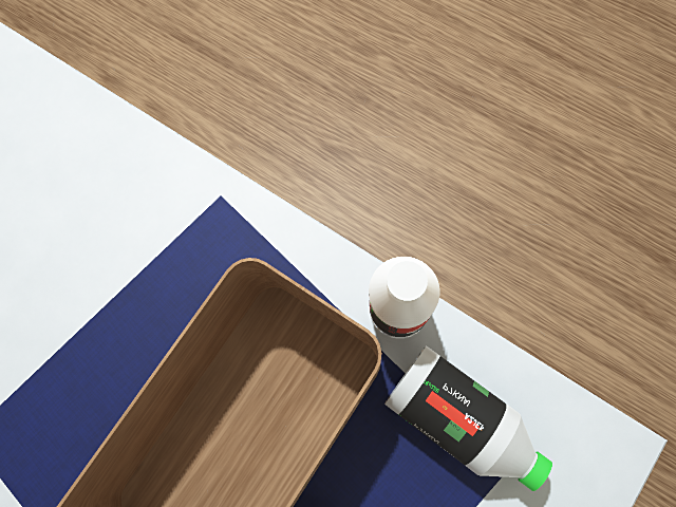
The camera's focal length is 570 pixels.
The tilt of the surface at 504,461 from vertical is 51°.
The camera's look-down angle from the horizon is 75°.
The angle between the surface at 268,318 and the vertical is 90°.
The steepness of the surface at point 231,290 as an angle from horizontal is 90°.
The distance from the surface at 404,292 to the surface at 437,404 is 12 centimeters.
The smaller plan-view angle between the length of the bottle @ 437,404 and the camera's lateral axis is 37°.
